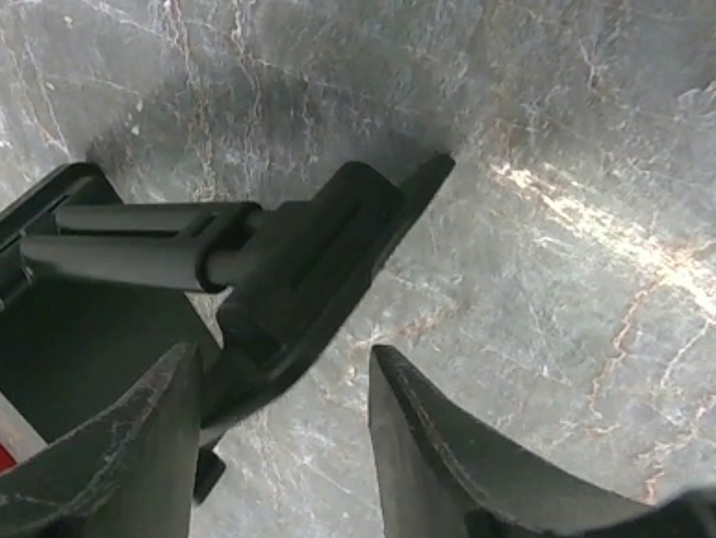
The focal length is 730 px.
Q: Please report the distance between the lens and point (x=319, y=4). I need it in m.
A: 0.148
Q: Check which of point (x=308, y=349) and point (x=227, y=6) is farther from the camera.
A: point (x=227, y=6)
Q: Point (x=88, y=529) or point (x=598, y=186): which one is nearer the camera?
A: point (x=88, y=529)
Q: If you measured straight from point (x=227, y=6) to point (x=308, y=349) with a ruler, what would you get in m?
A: 0.082
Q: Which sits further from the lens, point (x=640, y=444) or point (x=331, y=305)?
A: point (x=640, y=444)
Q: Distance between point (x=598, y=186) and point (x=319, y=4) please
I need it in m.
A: 0.067
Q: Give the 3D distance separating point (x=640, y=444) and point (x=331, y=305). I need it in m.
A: 0.104
